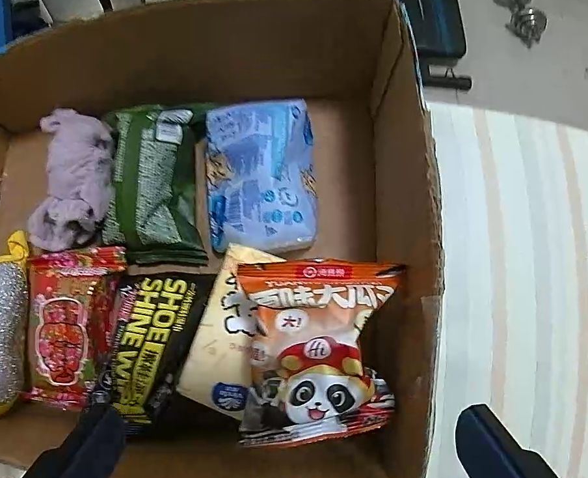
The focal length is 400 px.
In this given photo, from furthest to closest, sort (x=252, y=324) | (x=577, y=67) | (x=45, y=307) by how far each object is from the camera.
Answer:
(x=577, y=67) > (x=45, y=307) > (x=252, y=324)

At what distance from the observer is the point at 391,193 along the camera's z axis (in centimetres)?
22.6

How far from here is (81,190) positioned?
0.238 meters

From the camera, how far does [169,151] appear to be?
244mm

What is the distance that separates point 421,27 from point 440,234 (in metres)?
1.075

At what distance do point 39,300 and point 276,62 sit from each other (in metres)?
0.222

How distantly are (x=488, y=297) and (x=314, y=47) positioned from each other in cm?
20.2

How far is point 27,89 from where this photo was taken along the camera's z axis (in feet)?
0.783

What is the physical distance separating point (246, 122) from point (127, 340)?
148mm

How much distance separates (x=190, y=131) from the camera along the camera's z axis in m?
0.257

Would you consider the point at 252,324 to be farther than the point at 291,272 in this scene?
Yes

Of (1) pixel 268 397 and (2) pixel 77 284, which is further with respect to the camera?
(2) pixel 77 284

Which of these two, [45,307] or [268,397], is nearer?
[268,397]

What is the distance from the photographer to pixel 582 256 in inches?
10.27

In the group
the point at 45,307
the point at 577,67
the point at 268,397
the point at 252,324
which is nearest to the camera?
the point at 268,397

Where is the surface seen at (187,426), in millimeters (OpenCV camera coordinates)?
(-62, 107, 209)

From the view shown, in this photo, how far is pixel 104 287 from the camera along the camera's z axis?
0.782 ft

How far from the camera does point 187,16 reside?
7.87 inches

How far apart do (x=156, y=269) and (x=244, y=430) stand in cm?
13.7

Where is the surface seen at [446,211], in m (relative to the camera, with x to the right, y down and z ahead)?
(0.108, -0.021, 0.273)

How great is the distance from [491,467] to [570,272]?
244 mm

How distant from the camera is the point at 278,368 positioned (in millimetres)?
171

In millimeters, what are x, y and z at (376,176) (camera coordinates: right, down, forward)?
(54, -42, 263)
